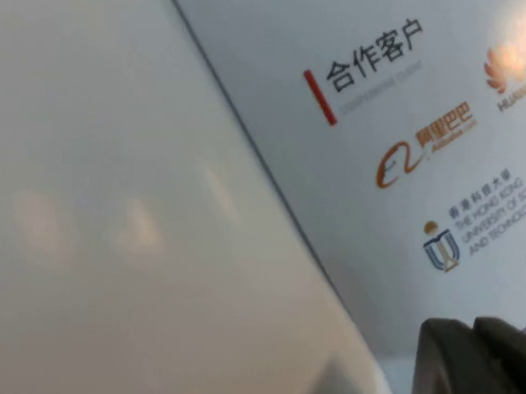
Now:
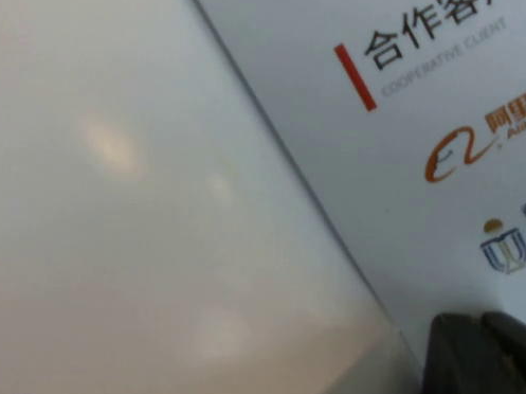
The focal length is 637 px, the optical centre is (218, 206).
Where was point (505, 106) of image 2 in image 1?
[428, 127]
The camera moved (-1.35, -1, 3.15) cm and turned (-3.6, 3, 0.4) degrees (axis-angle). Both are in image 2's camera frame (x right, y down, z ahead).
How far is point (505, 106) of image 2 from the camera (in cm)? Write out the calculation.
In image 1: (428, 127)
Lens distortion: small
With the camera's turn undone = (428, 127) rotated by (3.6, -3, -0.4) degrees = (393, 86)
Shift in x = 393 - 505 = -112 px
Pixels from centre = 393 - 218 = 175 px
Depth = (focal length * move right - pixels from centre * move ahead) / shift = (637 * (-1.35) - 175 * 3.15) / (-112) = (-859.95 - 551.25) / (-112) = -1411.2 / (-112) = 12.6 cm
